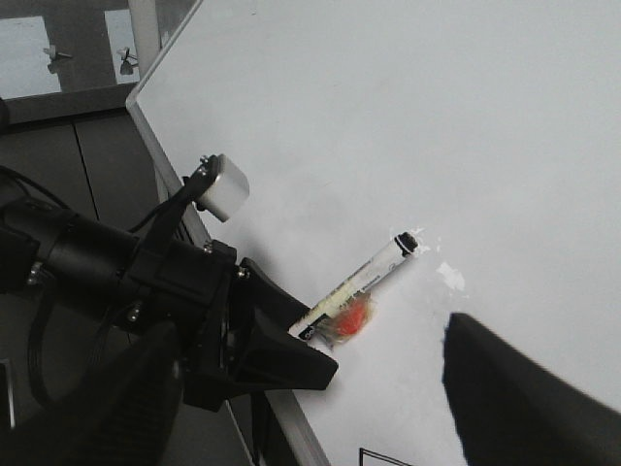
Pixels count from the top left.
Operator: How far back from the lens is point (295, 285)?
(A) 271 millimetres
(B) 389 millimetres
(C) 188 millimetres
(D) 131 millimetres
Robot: B
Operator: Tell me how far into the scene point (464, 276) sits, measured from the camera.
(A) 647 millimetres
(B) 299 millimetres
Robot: B
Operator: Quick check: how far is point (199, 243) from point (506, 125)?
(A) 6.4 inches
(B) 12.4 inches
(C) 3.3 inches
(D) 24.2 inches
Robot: B
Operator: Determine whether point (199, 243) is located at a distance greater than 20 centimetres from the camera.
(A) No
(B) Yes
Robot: B
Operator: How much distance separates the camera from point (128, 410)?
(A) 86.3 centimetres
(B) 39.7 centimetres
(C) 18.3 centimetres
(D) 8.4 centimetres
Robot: D
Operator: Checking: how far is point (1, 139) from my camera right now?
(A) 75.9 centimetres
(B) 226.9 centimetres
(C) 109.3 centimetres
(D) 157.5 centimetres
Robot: A
